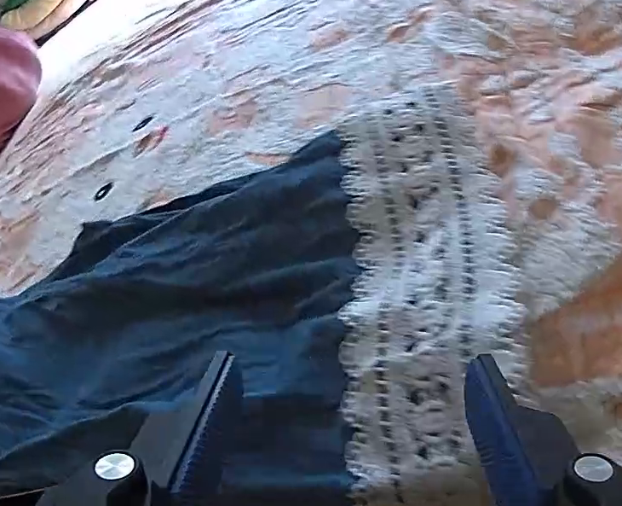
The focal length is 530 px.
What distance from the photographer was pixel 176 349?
25.3cm

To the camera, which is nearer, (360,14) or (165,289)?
(165,289)

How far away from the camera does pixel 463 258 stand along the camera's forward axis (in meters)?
0.196

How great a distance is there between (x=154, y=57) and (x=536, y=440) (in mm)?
791

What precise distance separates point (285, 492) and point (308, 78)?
1.102 feet

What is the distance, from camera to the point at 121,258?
0.318 metres

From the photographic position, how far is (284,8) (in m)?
0.594

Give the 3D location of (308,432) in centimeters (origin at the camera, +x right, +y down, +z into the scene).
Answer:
(-0.2, 6.8, 19.1)

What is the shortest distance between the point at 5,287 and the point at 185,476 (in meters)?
0.502

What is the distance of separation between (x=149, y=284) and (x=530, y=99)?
23.8 centimetres

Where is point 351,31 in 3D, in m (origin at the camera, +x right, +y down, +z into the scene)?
(0.035, -0.201, 0.446)

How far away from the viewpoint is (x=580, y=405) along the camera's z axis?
0.158 m

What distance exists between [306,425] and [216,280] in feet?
0.316

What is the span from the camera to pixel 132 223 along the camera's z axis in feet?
1.151

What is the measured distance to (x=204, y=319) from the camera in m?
0.255

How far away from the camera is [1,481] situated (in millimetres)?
244

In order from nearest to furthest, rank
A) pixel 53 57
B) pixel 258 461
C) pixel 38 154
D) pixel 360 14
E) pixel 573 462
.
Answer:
pixel 573 462
pixel 258 461
pixel 360 14
pixel 38 154
pixel 53 57

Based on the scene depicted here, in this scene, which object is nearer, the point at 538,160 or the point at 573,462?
the point at 573,462

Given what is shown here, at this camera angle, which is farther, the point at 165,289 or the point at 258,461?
the point at 165,289

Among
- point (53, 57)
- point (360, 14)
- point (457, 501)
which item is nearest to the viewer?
point (457, 501)

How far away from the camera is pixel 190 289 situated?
0.265m

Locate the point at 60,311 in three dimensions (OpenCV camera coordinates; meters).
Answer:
(-0.168, 0.040, 0.320)

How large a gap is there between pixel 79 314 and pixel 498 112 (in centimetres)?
28.2
